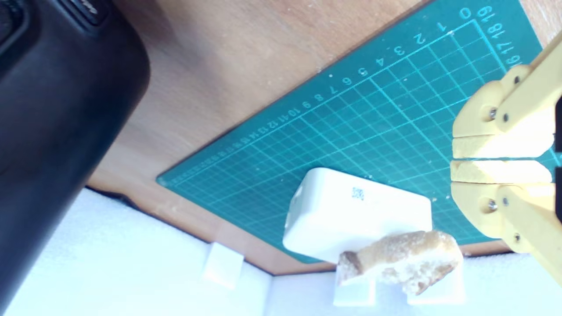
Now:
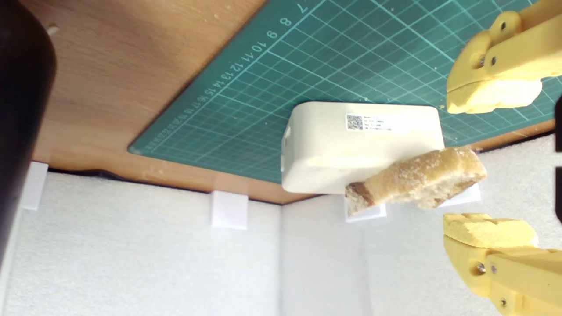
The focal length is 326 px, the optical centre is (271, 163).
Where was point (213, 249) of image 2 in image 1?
[197, 301]
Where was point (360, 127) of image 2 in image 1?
[361, 199]
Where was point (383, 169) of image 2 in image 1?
[376, 241]
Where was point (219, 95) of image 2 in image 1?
[251, 145]
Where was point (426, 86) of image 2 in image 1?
[422, 176]
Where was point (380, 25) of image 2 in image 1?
[389, 115]
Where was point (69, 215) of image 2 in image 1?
[80, 228]
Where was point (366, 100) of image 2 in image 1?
[370, 177]
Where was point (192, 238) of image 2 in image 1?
[181, 284]
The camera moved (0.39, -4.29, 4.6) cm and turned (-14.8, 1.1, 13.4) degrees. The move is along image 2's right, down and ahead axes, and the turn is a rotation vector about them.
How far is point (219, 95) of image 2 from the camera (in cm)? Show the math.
In image 1: (251, 145)
Lens distortion: small
Without the rotation = (251, 145) rotated by (14.8, -1.1, -13.4) degrees = (230, 64)
Disparity in y = 64 - 95 = -31 px
Pixels from centre = 64 - 163 = -99 px
Depth = (focal length * move down - pixels from centre * move ahead) / disparity = (326 * (-4.29) - (-99) * 4.6) / (-31) = (-1398.54 - (-455.4)) / (-31) = -943.14 / (-31) = 30.4 cm
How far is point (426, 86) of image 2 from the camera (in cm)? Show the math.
In image 1: (422, 176)
Lens distortion: small
Without the rotation = (422, 176) rotated by (14.8, -1.1, -13.4) degrees = (409, 55)
Disparity in y = 55 - 86 = -31 px
Pixels from centre = 55 - 163 = -108 px
Depth = (focal length * move down - pixels from centre * move ahead) / disparity = (326 * (-4.29) - (-108) * 4.6) / (-31) = (-1398.54 - (-496.8)) / (-31) = -901.74 / (-31) = 29.1 cm
